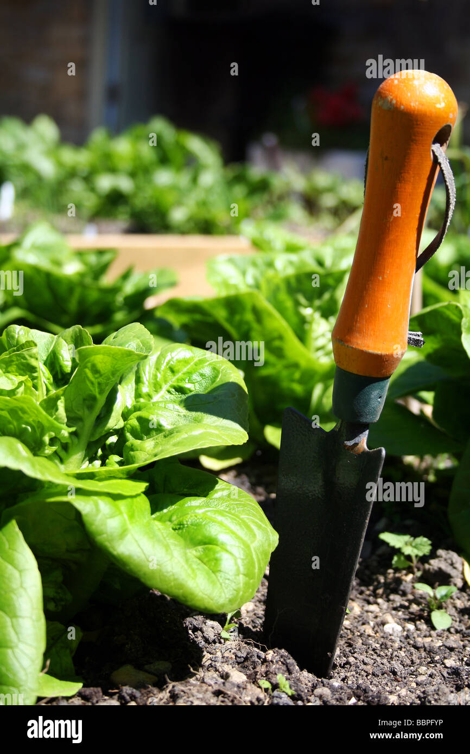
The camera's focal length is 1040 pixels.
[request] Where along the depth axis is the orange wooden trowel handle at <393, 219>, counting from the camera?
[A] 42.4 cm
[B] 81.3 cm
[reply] A
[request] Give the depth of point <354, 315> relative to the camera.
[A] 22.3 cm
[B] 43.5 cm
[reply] B
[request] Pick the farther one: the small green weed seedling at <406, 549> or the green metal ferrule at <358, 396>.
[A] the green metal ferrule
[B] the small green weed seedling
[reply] B
